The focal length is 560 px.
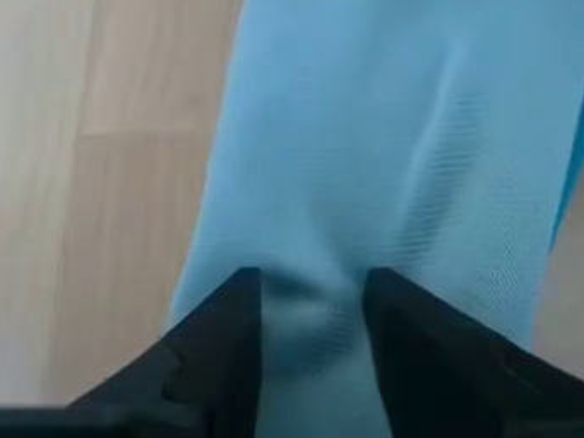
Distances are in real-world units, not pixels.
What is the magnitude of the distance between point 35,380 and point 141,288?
3.4cm

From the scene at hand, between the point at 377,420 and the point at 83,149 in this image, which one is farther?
the point at 83,149

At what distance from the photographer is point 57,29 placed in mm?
151

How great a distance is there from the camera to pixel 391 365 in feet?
0.304

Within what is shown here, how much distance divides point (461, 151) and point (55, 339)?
0.102 metres

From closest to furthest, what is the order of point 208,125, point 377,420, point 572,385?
point 572,385 → point 377,420 → point 208,125

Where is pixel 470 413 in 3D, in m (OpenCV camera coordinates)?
(0.021, 0.023, 0.066)

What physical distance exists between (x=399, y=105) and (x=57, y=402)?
10.3 centimetres

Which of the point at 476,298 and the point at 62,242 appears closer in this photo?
the point at 476,298

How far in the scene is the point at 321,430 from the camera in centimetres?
11.2

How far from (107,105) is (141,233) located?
0.120ft

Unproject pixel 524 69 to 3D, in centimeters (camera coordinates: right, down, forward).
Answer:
(4.8, -3.1, 11.6)

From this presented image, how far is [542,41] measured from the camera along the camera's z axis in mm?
117

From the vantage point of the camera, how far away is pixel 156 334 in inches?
5.01

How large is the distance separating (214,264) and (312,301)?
2.2cm

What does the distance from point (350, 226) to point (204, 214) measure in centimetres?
3.2

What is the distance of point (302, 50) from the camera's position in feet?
0.409

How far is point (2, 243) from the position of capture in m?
0.140

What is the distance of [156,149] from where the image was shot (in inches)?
5.41

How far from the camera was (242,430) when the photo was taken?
0.265 feet

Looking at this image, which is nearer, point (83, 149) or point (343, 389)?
point (343, 389)

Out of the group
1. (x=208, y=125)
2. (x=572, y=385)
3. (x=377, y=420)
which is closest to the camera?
(x=572, y=385)

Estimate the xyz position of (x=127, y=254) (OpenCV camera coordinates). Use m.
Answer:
(-0.040, 0.008, 0.133)
